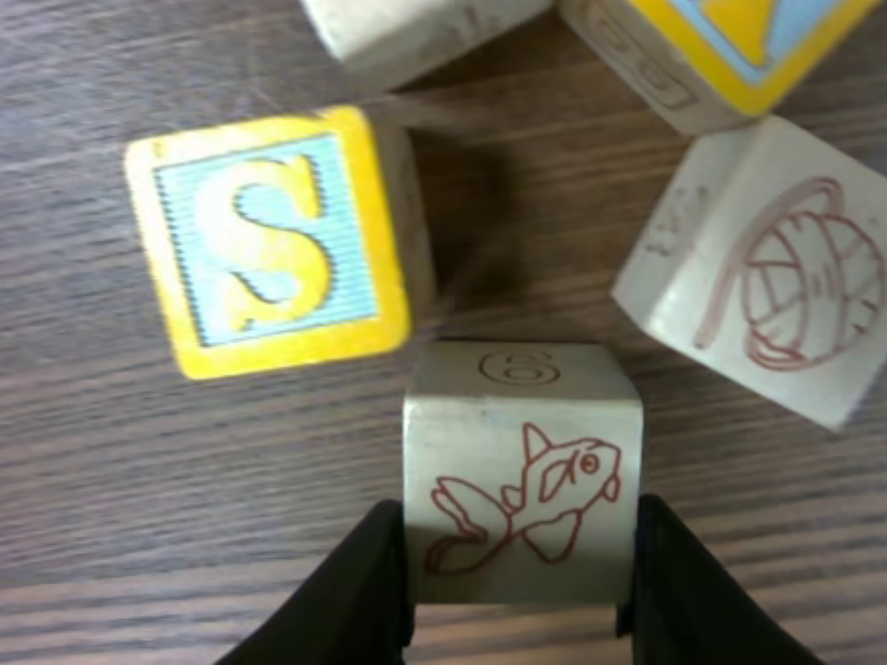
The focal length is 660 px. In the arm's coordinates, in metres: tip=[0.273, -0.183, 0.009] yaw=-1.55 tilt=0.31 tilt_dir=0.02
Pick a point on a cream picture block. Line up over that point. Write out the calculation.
Cream picture block: at (522, 412)
Where the gripper would land: (515, 535)
Error right in the picture ≈ 0.001 m
Error up in the picture ≈ 0.022 m
Picture right, in the arm's axes = (cos(yaw), sin(yaw)) = (cos(-1.55), sin(-1.55)) = (0.021, -1.000)
Picture up, in the arm's axes = (-sin(yaw), cos(yaw)) = (1.000, 0.021)
Move = error right · picture right + error up · picture up = 0.001 · (0.021, -1.000) + 0.022 · (1.000, 0.021) = (0.022, -0.001) m
Goal = tip + move = (0.273, -0.183) + (0.022, -0.001) = (0.295, -0.184) m
Length of the move = √(0.022² + (-0.001)²) = 0.022 m
Lined up before moving (within 0.02 m)? 0.022 ≥ 0.02, so no
